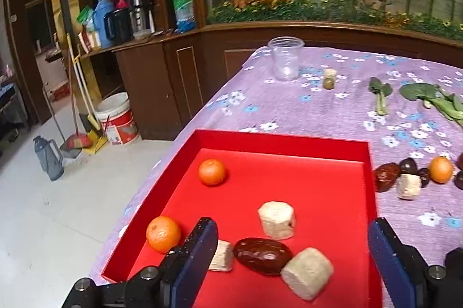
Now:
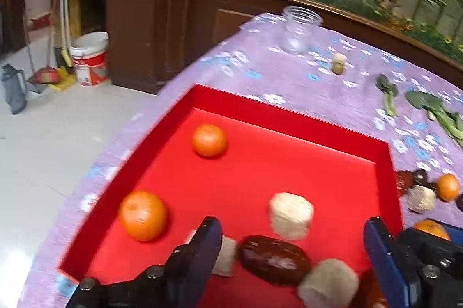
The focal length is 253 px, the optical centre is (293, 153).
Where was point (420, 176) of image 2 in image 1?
[407, 165]
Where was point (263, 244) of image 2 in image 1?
[251, 243]
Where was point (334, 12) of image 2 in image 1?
[331, 27]
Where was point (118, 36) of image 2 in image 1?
[137, 94]
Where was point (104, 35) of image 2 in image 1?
[124, 95]
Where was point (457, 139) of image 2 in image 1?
[457, 120]
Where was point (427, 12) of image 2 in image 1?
[419, 1]
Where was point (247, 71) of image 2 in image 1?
[245, 107]
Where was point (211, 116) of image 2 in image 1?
[215, 152]
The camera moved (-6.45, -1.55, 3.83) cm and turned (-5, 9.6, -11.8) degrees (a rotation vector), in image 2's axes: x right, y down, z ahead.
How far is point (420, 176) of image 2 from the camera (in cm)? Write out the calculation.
Match in image 1: (407, 165)
Lens distortion: too large to triangulate
Estimated depth ~ 27.6 cm
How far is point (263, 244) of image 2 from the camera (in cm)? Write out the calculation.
Match in image 1: (251, 243)
Lens distortion: too large to triangulate
Estimated depth ~ 16.4 cm
